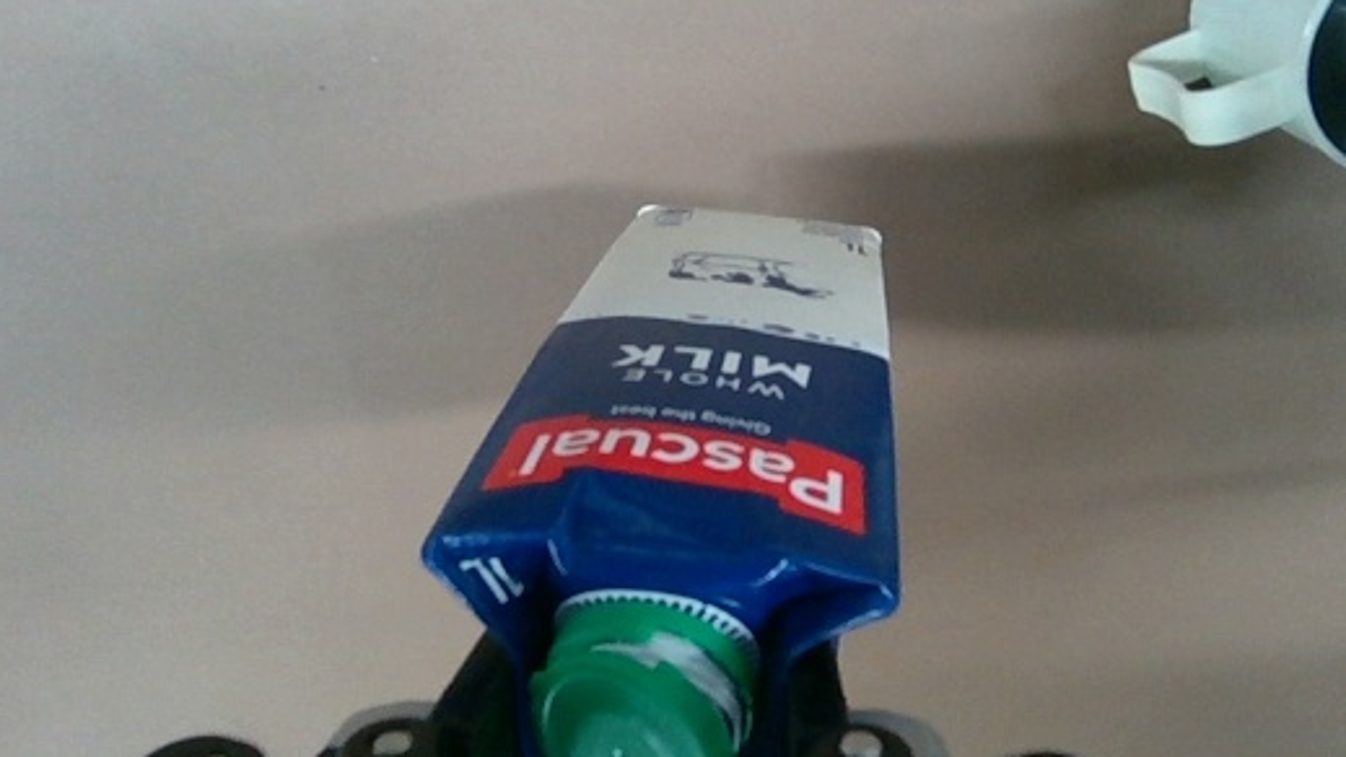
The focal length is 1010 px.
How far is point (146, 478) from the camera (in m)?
0.490
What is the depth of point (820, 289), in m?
0.216
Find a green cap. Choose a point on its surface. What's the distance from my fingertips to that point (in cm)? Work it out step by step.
Where the fingertips would meet: pixel (658, 699), depth: about 16.4 cm
Green cap: pixel (641, 696), depth: about 12.4 cm
Ahead = object depth - fingertip depth = 12.4 - 16.4 = -4.0 cm
Right of the fingertips: about 0.1 cm
Down from the fingertips: about -1.6 cm
Distance = sqrt(ahead^2 + right^2 + down^2) = sqrt((-4.0)^2 + 0.1^2 + (-1.6)^2) = 4.3 cm
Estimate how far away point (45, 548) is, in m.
0.511
